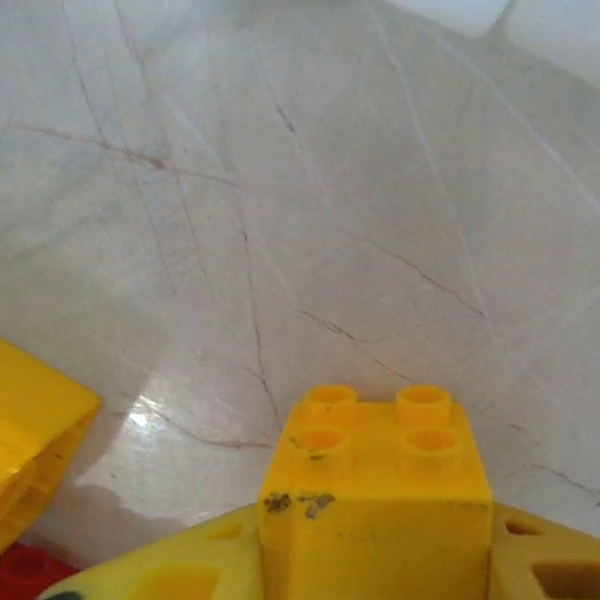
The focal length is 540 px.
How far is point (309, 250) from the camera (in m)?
0.095
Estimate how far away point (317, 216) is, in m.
0.093
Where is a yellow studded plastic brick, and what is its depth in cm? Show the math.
Position in the image: (375, 501)
Endpoints: (260, 522), (490, 522)
Span in the image = 490 - 260 = 230 px
Actual span ≈ 3.0 cm
Distance from the camera = focal length × actual span / span in the image = 540 × 3.0 / 230 = 7.0 cm
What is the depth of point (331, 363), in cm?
10.0
